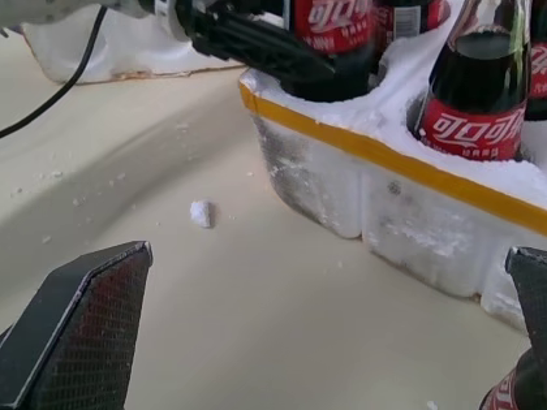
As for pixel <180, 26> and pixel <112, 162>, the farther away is pixel <112, 162>.
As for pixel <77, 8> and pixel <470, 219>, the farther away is pixel <77, 8>.
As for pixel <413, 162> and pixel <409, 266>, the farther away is pixel <409, 266>.
